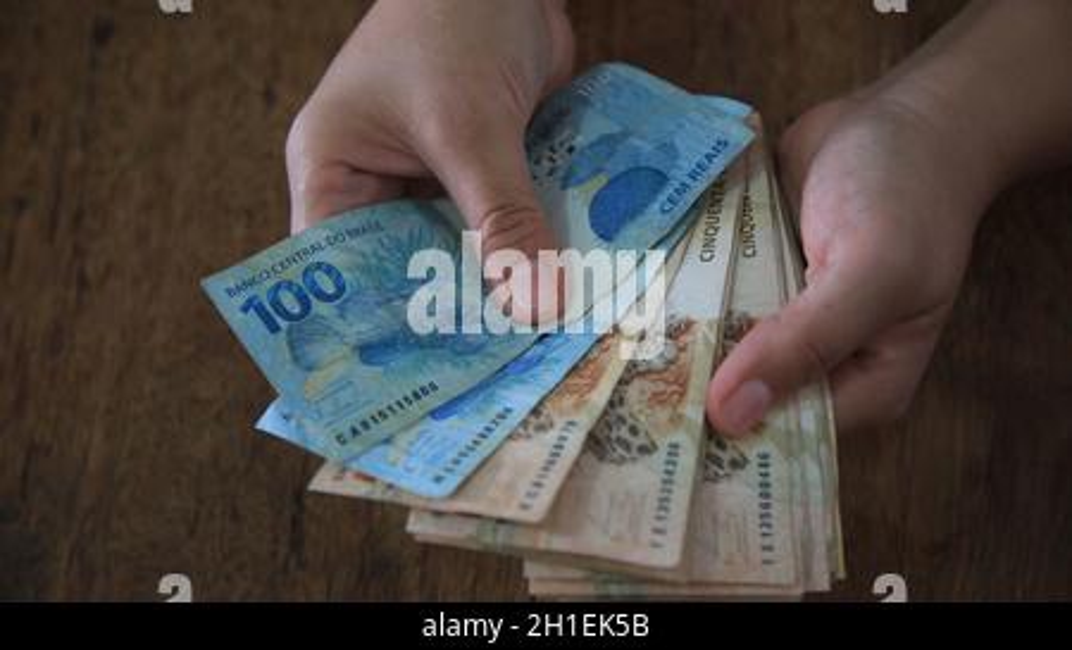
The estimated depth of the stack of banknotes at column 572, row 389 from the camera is 39.6 cm.
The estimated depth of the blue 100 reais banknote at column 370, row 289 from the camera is 42.2 cm.
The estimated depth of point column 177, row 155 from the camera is 49.5 cm.
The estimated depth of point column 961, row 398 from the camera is 44.6 cm.
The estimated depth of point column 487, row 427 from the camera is 38.9 cm.
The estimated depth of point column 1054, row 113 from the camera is 45.0 cm.
